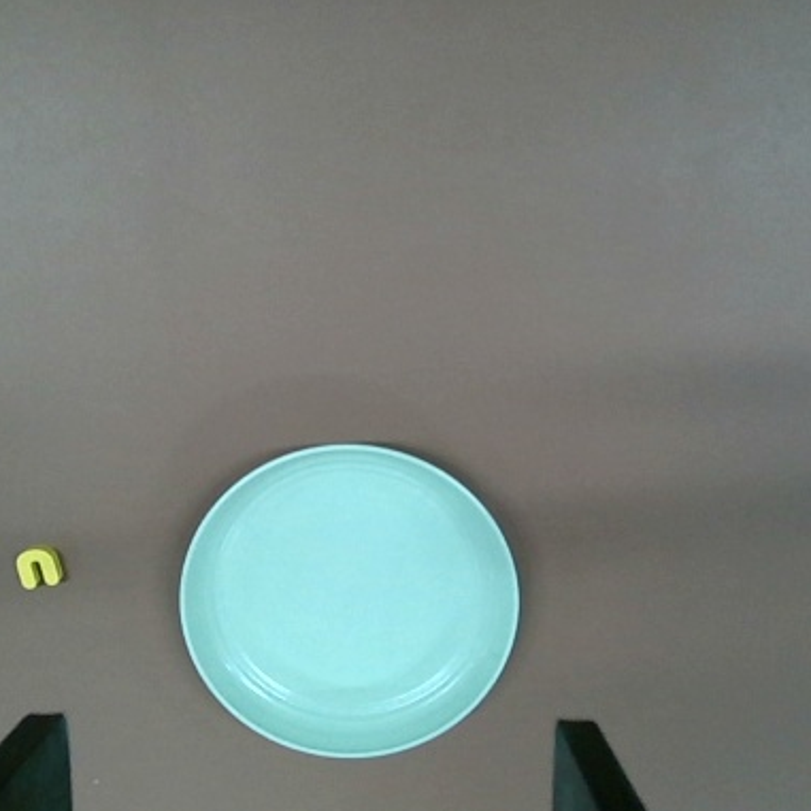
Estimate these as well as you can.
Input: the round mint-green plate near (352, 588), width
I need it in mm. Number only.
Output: 198
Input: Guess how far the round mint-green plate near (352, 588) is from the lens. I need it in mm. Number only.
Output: 500
